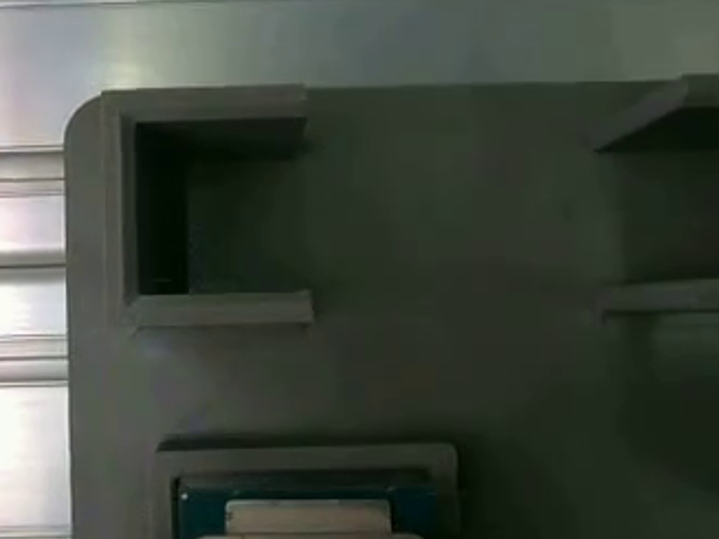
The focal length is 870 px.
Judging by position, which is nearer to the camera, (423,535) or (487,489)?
(423,535)

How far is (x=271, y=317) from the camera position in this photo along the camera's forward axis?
138 millimetres

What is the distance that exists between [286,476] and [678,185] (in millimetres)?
99

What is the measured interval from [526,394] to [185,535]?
7.5 cm

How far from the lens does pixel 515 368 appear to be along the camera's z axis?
0.180 m

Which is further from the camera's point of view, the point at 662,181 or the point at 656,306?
the point at 662,181

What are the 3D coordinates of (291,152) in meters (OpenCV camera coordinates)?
(-0.014, -0.023, 0.170)

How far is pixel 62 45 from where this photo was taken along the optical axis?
17.8 cm

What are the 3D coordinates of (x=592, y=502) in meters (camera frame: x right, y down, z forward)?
(0.047, 0.047, 0.182)

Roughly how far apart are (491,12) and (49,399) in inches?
4.88

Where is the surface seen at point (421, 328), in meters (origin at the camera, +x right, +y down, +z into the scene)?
(0.012, 0.012, 0.178)

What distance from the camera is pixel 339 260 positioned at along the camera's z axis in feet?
0.581

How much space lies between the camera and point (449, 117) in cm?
18.1

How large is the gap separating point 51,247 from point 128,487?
5.2 centimetres

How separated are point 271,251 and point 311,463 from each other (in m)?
0.043

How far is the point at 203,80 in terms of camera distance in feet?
0.595

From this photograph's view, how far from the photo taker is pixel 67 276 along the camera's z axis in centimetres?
17.1

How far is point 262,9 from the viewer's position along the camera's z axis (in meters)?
0.183

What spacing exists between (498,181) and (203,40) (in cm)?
6.8

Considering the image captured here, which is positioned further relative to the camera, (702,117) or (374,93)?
(374,93)

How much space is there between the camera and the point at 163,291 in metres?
0.152
